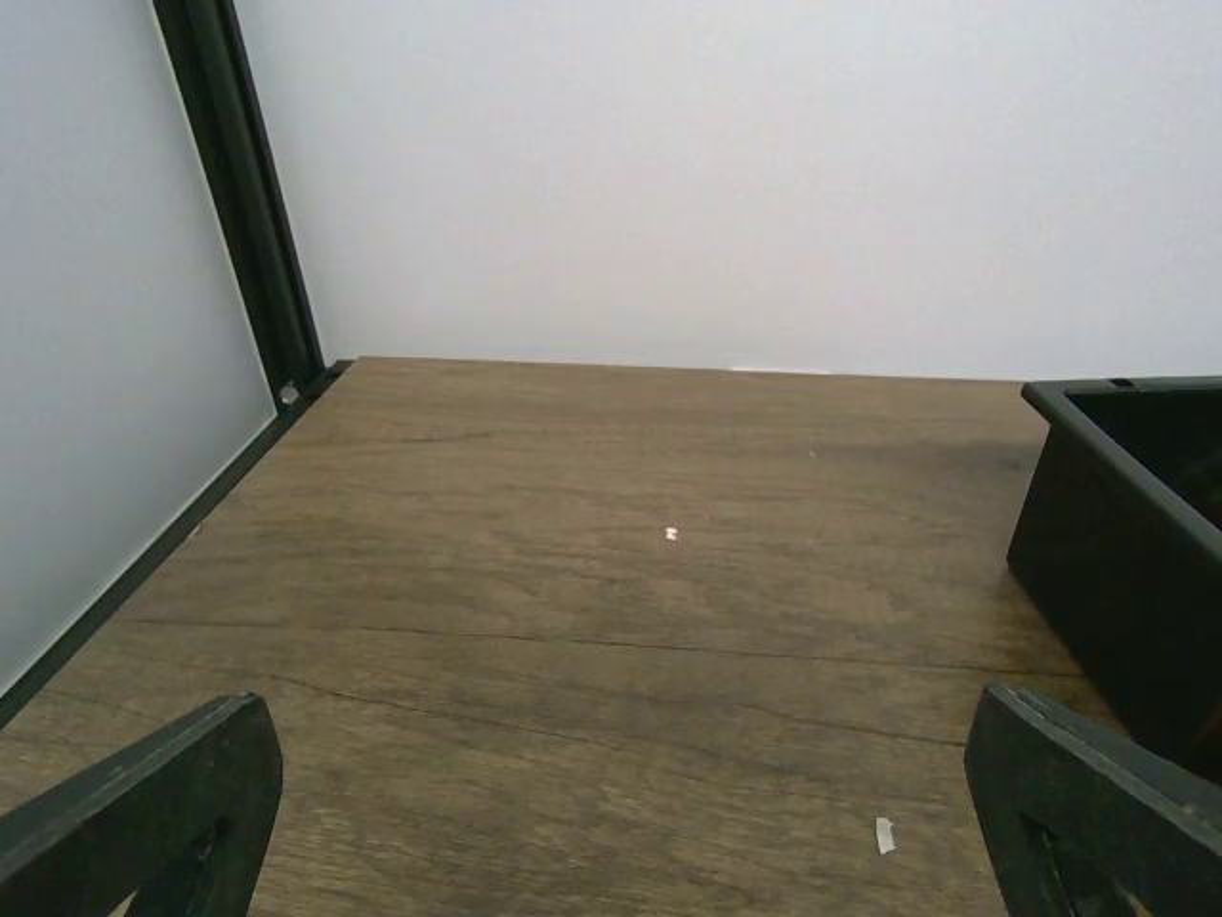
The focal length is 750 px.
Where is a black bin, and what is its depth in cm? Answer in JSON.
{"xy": [1117, 539], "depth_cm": 23.4}
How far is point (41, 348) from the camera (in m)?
0.33
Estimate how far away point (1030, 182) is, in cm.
41.5
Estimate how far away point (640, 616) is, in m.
0.29
